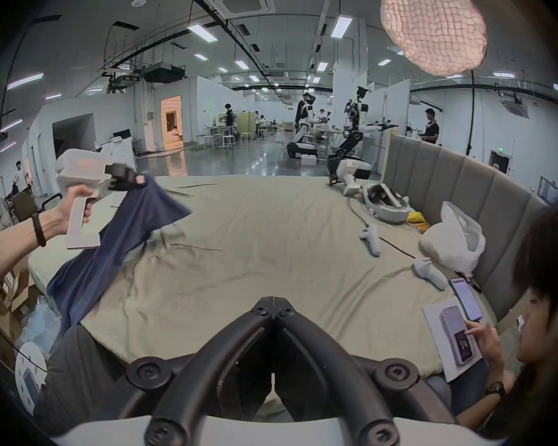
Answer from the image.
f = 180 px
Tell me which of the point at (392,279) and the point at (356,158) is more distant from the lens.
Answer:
When the point at (392,279) and the point at (356,158) are compared by camera distance, the farther is the point at (356,158).
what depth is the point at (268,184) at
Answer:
From the viewpoint of this photo, the point at (268,184) is 1.0 m away.
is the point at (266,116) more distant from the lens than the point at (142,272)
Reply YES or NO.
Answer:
YES.
